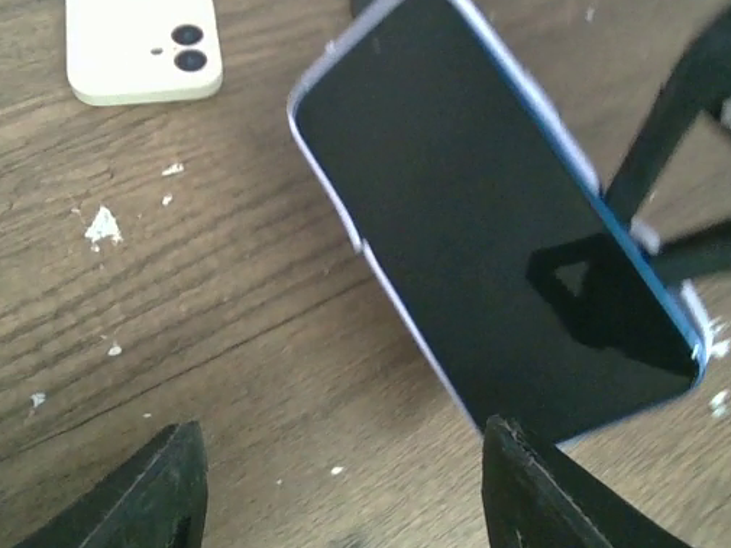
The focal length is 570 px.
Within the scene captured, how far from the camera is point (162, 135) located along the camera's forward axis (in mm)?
273

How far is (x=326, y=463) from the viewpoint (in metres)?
0.23

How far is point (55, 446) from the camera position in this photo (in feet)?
0.70

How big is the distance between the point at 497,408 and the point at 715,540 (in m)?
0.14

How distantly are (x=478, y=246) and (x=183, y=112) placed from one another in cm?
18.1

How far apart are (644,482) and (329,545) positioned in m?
0.14

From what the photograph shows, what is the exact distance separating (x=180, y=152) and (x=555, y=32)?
244mm

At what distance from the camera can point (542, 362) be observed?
0.570 feet

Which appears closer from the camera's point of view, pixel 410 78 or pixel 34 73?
pixel 410 78

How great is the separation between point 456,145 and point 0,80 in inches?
9.35

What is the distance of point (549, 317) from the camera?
0.560ft

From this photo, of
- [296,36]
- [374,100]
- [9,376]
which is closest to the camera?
[374,100]

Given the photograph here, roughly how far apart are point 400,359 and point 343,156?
10.0 cm

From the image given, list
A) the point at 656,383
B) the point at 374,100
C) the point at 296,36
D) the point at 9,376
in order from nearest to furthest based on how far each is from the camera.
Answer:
the point at 656,383
the point at 374,100
the point at 9,376
the point at 296,36

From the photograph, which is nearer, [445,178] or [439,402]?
[445,178]

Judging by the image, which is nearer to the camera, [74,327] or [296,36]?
[74,327]

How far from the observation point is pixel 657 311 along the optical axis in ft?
0.52

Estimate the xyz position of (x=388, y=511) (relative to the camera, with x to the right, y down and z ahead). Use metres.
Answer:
(0.009, 0.093, 0.226)

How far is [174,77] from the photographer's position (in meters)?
0.27

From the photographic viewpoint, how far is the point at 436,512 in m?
0.23

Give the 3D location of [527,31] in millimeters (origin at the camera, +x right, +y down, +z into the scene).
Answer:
(101, -152, 350)

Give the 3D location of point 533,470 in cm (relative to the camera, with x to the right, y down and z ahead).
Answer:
(2.3, 2.7, 7.9)

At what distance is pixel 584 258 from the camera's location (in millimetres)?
164
